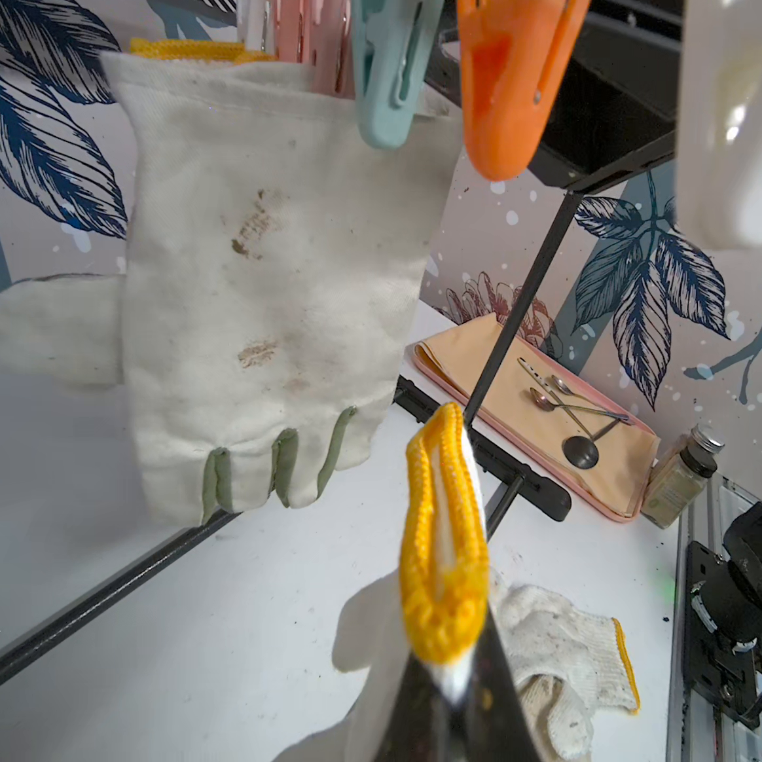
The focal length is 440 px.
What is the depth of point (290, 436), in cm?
22.4
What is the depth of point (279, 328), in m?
0.19
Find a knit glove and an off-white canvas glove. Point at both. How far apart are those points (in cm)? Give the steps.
Knit glove: pixel (565, 645), depth: about 38.3 cm
Off-white canvas glove: pixel (247, 329), depth: about 18.2 cm
Difference across the image: about 30.6 cm
Depth difference = 38.3 - 18.2 = 20.1 cm
Distance = sqrt(difference across the image^2 + depth difference^2) = sqrt(30.6^2 + 20.1^2) = 36.6 cm
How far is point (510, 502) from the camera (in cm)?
50.3
